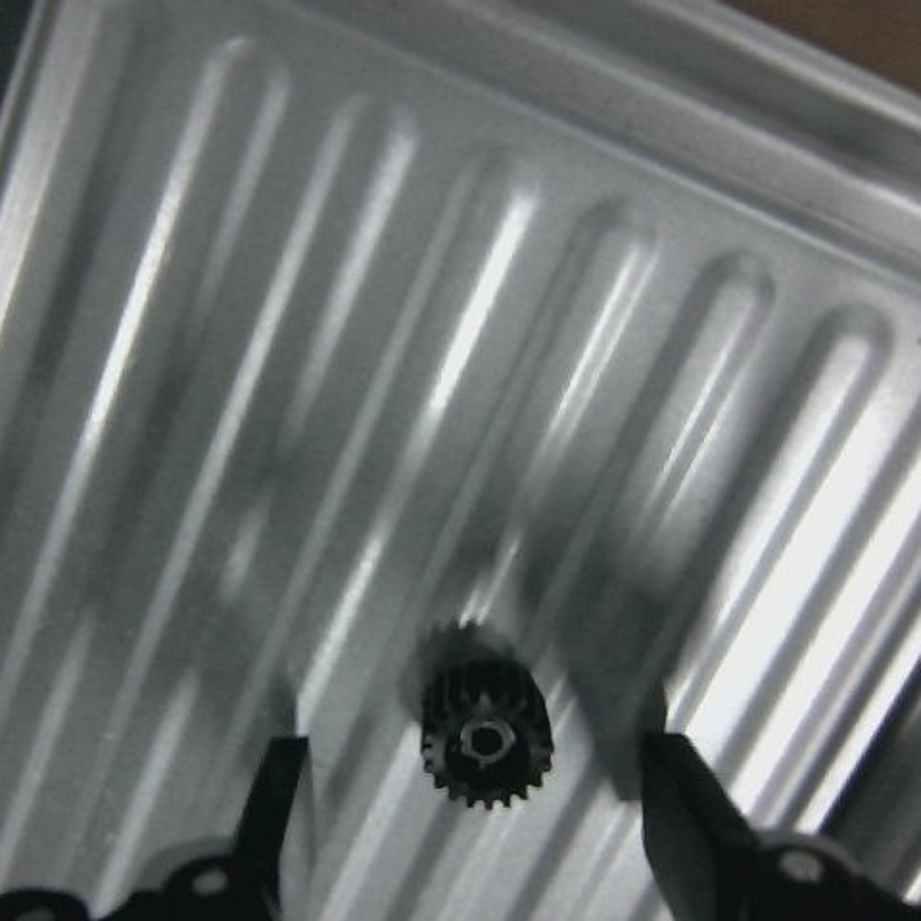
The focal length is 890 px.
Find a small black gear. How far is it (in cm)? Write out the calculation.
Pixel: (488, 743)
Edges: (473, 662), (496, 800)
Size in pixels = √((496 - 473)² + (800 - 662)²) = 140 px
Physical size ≈ 2.2 cm
Distance = focal length · physical size / size in pixels = 890 · 2.2 / 140 = 14.0 cm
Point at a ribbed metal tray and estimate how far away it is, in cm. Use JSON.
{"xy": [582, 327], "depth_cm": 13.7}
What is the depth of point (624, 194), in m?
0.132
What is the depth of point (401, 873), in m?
0.158
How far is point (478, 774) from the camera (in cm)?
14.2
